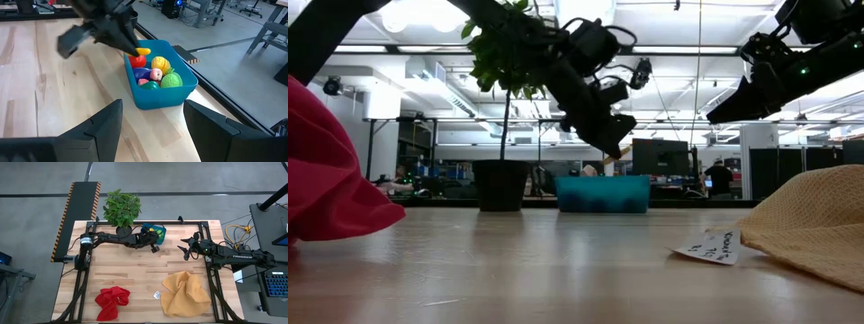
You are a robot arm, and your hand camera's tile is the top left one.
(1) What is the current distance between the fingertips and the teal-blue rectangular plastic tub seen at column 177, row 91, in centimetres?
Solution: About 17.7 centimetres.
